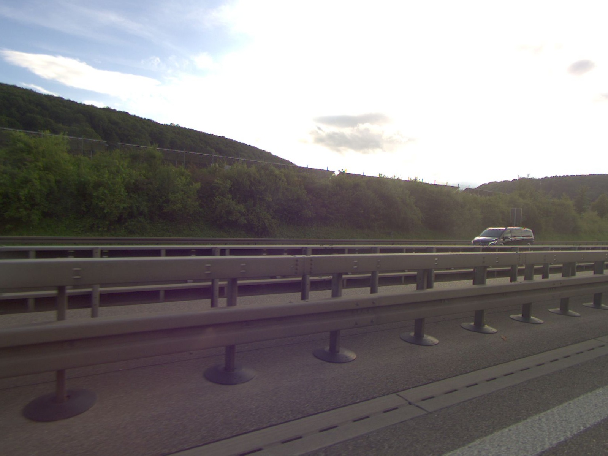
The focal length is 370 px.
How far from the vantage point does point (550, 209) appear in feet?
188

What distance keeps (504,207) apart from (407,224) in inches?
715

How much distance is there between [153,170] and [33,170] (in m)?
7.91

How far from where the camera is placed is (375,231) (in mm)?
34366

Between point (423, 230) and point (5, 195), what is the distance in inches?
1332

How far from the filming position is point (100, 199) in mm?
21577

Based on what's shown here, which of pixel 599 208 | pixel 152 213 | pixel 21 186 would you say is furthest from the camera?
pixel 599 208

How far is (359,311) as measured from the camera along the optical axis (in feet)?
13.0

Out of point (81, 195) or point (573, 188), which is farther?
point (573, 188)

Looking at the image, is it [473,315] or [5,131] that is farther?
[5,131]

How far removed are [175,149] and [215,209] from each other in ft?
35.0

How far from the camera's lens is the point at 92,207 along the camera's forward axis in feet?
73.1

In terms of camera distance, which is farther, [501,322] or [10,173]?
[10,173]

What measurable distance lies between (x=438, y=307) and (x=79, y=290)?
399cm

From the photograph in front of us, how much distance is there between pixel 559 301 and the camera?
706 cm

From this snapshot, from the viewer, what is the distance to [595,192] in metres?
80.8

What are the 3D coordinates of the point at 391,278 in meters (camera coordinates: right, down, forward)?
(1.53, 0.85, 6.60)

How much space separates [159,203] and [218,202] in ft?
13.4

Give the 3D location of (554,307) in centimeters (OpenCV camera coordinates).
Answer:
(465, 142, 701)

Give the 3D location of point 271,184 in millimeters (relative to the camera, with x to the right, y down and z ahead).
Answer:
(-2592, -3245, 29331)

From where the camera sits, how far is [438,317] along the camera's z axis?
5928 mm

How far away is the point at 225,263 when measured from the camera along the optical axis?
3.37m

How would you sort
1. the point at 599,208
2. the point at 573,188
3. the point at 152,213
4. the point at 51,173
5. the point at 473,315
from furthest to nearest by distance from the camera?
the point at 599,208, the point at 573,188, the point at 152,213, the point at 51,173, the point at 473,315
